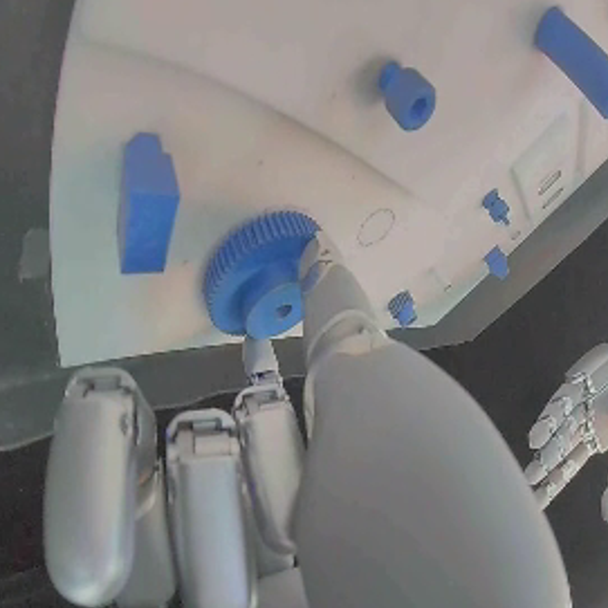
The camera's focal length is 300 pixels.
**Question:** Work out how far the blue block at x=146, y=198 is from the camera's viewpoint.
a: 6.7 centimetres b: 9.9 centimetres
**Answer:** a

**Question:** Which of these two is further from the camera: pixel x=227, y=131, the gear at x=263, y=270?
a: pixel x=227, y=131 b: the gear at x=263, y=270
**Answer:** b

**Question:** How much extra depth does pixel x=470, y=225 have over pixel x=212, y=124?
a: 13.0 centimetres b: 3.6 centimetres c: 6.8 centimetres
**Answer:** a

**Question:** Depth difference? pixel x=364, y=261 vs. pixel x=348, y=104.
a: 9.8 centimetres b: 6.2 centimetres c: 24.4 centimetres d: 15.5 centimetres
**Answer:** a

